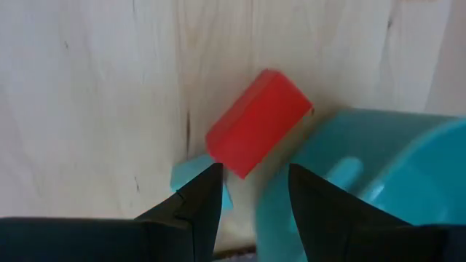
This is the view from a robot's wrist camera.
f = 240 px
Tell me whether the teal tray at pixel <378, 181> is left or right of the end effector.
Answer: Right, as far as I can tell.
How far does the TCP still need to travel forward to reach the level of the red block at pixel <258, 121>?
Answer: 1.5 in ahead.
